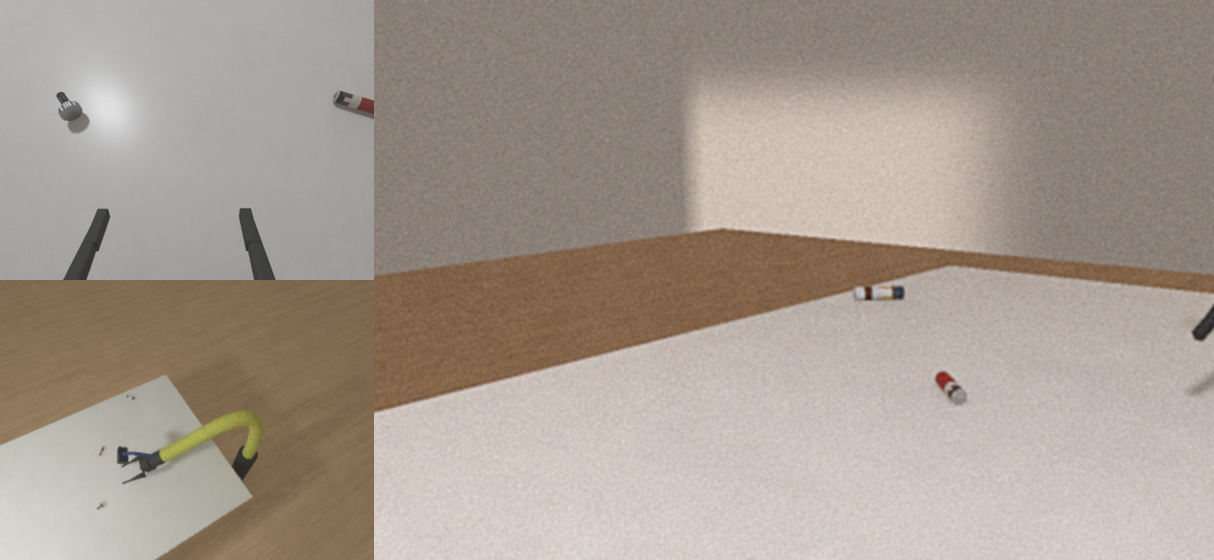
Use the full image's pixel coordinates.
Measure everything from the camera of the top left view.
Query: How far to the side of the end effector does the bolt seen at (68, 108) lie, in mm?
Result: 94 millimeters left
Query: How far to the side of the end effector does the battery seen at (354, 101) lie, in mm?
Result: 142 millimeters right
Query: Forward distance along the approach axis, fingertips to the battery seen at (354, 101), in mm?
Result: 99 millimeters
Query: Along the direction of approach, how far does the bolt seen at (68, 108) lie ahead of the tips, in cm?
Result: 10.1 centimeters
